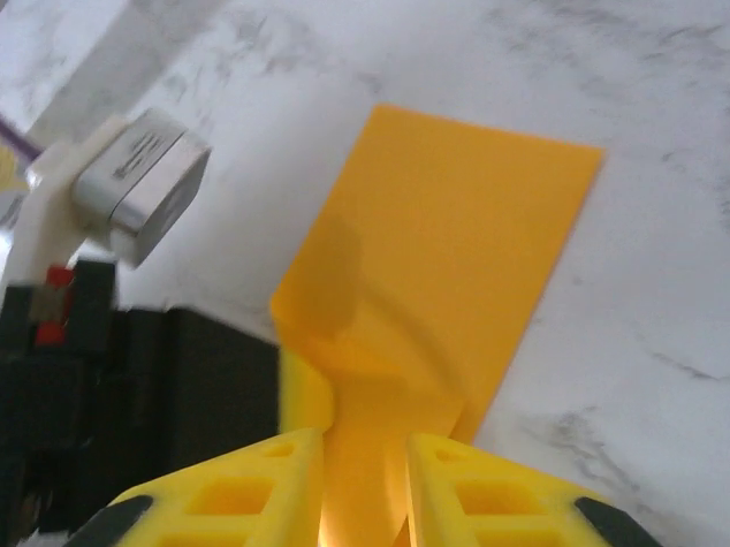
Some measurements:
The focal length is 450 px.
Which is further into the scene, pixel (217, 143) or pixel (184, 202)?
[A] pixel (184, 202)
[B] pixel (217, 143)
B

Looking at this photo, what's the depth of pixel (320, 61)?
[A] 0.349 m
[B] 0.230 m
B

Pixel (74, 24): how much farther than pixel (598, 202)?
[A] 0.187 m
[B] 0.070 m
[C] 0.305 m
[D] 0.114 m
A

Tell me which of pixel (649, 82) and pixel (116, 393) sits nearer to the lens.
[A] pixel (116, 393)
[B] pixel (649, 82)
A

how far apart pixel (116, 393) and pixel (74, 24)
[A] 0.149 m
[B] 0.350 m
[C] 0.229 m
B

what's the real distance pixel (320, 61) to pixel (649, 82)
[A] 0.147 m
[B] 0.039 m
[C] 0.020 m
[D] 0.075 m
A

